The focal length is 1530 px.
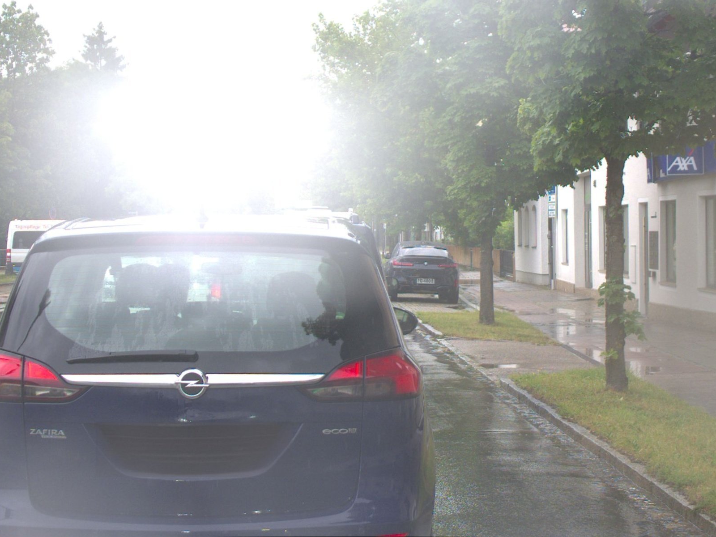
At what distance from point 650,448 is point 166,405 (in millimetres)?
6202

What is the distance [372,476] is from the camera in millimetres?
5298

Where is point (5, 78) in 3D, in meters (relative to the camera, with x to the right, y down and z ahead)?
(-12.91, -6.91, 55.88)

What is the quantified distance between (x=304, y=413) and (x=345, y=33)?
52227mm

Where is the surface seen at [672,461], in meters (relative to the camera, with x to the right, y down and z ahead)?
(2.07, 1.27, 10.15)

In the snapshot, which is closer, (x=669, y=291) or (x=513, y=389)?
(x=513, y=389)

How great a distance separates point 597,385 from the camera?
15.7 metres

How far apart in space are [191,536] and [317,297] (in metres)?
0.94

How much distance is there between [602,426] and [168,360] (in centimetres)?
744

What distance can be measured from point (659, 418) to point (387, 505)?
7.98m

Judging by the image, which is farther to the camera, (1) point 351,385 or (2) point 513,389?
(2) point 513,389

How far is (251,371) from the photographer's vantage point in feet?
17.5

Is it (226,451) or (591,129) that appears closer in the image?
(226,451)

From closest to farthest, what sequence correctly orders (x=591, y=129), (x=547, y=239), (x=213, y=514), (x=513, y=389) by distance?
1. (x=213, y=514)
2. (x=591, y=129)
3. (x=513, y=389)
4. (x=547, y=239)

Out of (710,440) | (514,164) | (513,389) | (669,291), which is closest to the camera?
(710,440)

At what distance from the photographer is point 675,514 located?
8856 millimetres

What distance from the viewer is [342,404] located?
5.35 metres

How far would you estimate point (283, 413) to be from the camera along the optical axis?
5328mm

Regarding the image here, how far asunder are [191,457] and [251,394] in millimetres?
301

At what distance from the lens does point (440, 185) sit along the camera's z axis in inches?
2048

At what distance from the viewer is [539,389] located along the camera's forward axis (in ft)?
50.4

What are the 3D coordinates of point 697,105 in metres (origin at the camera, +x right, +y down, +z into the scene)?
(3.00, -1.43, 13.59)

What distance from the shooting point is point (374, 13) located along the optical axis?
56390 millimetres
